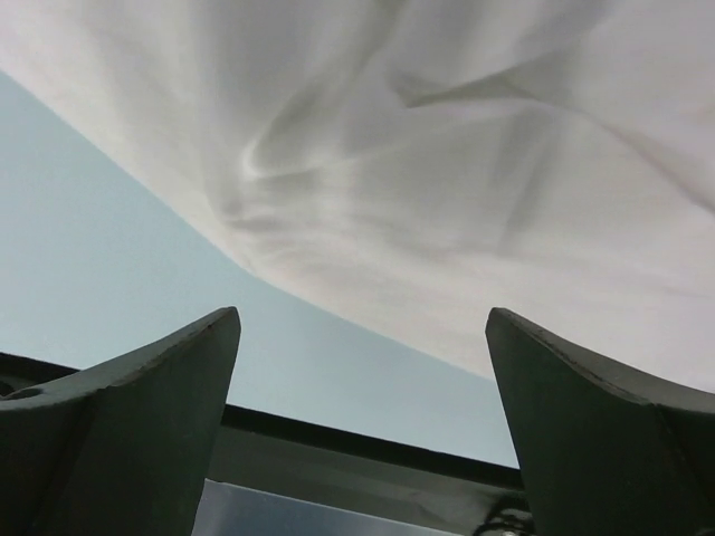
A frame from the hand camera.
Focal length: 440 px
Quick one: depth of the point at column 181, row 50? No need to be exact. It's about 0.15 metres away.
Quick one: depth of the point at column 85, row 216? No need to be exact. It's about 0.20 metres away.
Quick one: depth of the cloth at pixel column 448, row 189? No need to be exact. It's about 0.17 metres away.
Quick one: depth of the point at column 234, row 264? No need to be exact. It's about 0.21 metres away.
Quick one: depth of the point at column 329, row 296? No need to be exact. It's about 0.22 metres away.
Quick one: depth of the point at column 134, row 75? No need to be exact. It's about 0.15 metres away.
